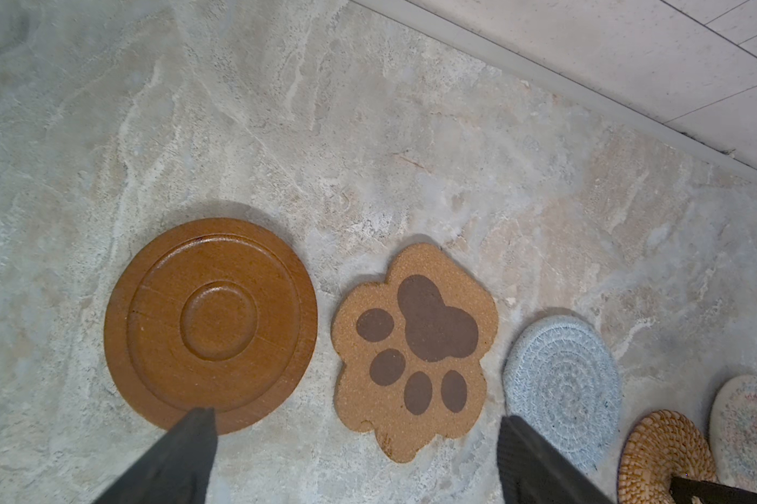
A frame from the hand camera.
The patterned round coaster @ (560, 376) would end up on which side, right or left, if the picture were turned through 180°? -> Left
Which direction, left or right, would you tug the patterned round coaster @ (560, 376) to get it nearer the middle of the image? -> Left
